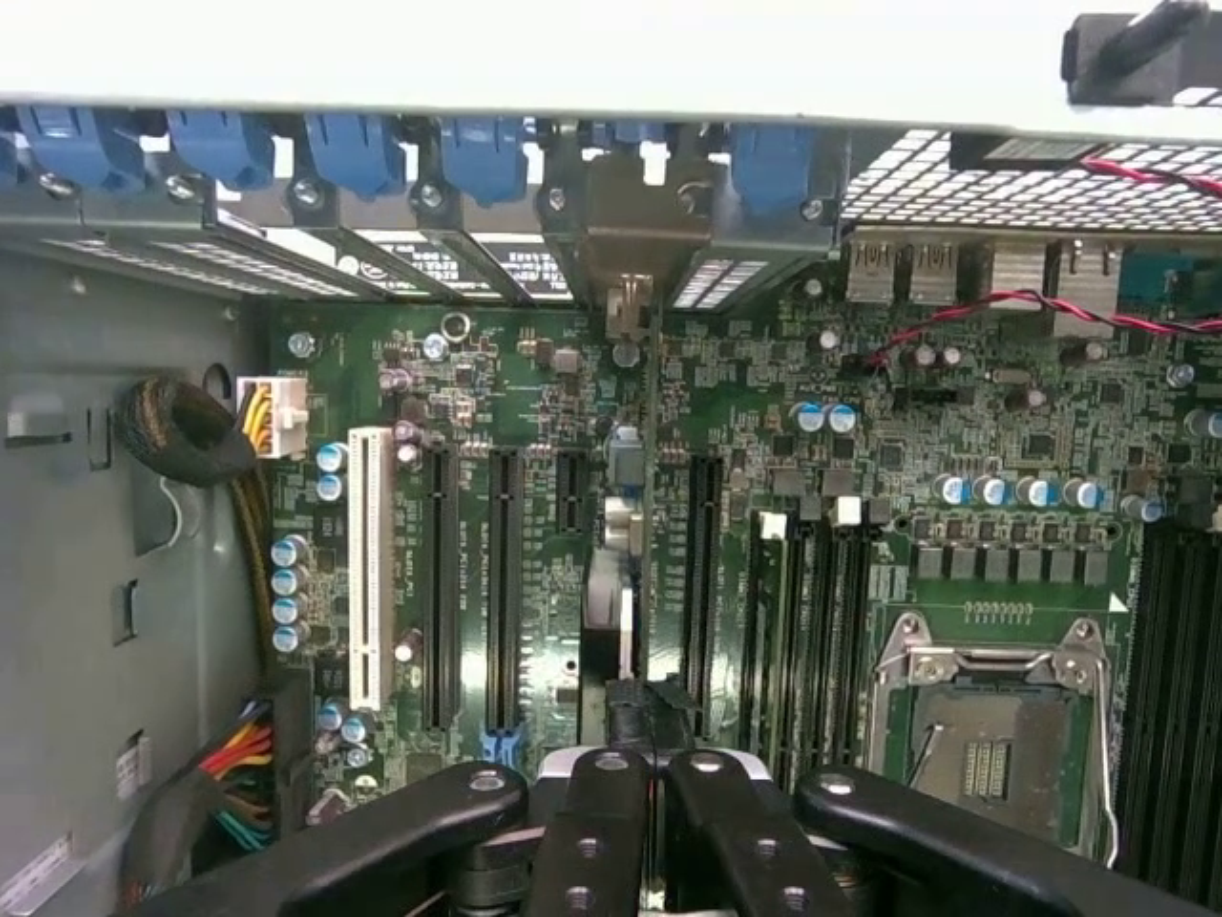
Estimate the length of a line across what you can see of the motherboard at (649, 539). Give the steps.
Actual size ≈ 27.4 cm
Edges: (275, 514), (1140, 572)
Size in pixels = √((1140 - 275)² + (572 - 514)²) = 867 px
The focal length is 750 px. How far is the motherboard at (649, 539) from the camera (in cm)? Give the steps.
Depth = focal length · actual size / size in pixels = 750 · 27.4 / 867 = 23.7 cm
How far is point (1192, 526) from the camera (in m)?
0.221
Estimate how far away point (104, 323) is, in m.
0.167
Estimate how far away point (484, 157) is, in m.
0.108
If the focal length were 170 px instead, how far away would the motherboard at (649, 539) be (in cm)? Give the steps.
Depth = focal length · actual size / size in pixels = 170 · 27.4 / 867 = 5.4 cm
